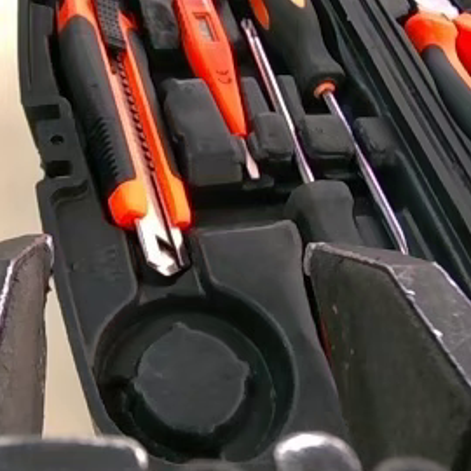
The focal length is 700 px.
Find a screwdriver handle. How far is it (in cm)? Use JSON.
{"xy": [285, 13], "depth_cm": 29.6}
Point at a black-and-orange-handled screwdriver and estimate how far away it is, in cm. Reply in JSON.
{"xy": [110, 86], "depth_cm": 26.0}
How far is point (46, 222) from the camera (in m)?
0.220
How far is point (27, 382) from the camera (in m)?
0.077
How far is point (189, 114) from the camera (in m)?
0.259
